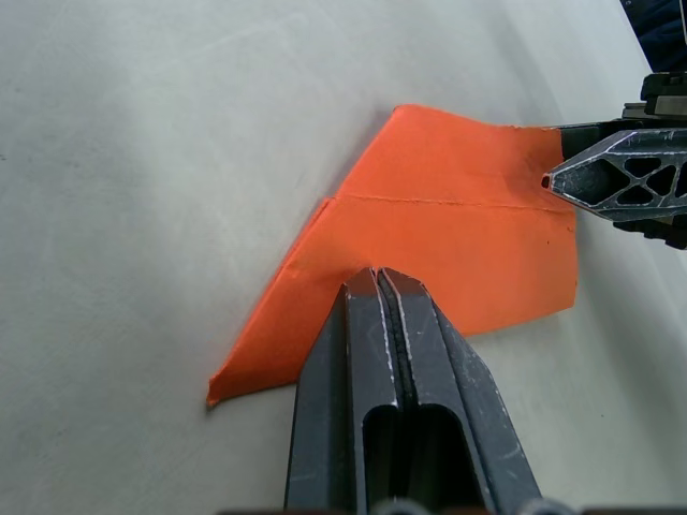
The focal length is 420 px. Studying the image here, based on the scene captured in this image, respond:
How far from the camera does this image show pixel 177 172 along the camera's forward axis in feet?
0.29

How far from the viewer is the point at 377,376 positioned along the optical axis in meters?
0.06

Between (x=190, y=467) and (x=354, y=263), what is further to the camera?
(x=354, y=263)

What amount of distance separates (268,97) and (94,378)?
0.255ft

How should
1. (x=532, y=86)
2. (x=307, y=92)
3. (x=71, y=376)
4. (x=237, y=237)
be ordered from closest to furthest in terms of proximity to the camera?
(x=71, y=376)
(x=237, y=237)
(x=307, y=92)
(x=532, y=86)

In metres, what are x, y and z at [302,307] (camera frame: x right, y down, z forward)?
(-0.009, 0.011, 0.087)

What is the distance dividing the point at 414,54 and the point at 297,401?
0.14 metres

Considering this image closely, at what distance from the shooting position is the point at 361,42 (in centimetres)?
14.3

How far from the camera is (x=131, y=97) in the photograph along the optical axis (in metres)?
0.09

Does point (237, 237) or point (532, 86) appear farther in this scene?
point (532, 86)

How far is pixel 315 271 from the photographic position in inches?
3.61

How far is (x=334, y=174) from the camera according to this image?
0.12 metres

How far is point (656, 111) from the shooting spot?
5.80 inches

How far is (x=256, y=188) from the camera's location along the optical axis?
101mm

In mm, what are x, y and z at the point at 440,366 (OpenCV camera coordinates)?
(15, 17, 65)

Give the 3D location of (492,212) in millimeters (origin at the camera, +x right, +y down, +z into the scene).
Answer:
(46, -13, 132)

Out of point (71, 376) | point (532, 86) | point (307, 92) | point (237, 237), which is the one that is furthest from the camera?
point (532, 86)

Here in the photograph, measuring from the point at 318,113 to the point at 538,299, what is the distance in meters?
0.09

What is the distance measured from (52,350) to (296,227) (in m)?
0.06

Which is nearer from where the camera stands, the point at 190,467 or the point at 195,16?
the point at 190,467

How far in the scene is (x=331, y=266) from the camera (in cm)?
9.4

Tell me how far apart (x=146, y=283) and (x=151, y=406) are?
0.073 ft

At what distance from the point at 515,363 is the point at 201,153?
0.11 metres
